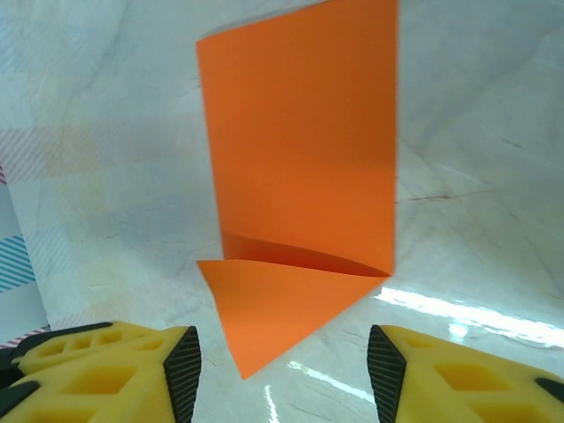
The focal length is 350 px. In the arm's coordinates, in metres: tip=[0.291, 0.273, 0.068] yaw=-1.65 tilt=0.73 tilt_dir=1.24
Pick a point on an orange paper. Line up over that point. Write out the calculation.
Orange paper: pixel (298, 84)
Going straight down, the gripper lands at: (378, 271)
Gap right in the picture ≈ -0.038 m
Gap up in the picture ≈ 0.069 m
Picture right, in the arm's axes = (cos(yaw), sin(yaw)) = (cos(-1.65), sin(-1.65)) = (-0.079, -0.997)
Picture up, in the arm's axes = (-sin(yaw), cos(yaw)) = (0.997, -0.079)
Move = gap right × picture right + gap up × picture up = -0.038 × (-0.079, -0.997) + 0.069 × (0.997, -0.079) = (0.072, 0.032) m
Goal = tip + move = (0.291, 0.273) + (0.072, 0.032) = (0.363, 0.305) m
Length of the move = √(0.072² + 0.032²) = 0.079 m
Lined up to begin with (within 0.02 m)? 0.079 ≥ 0.02, so no
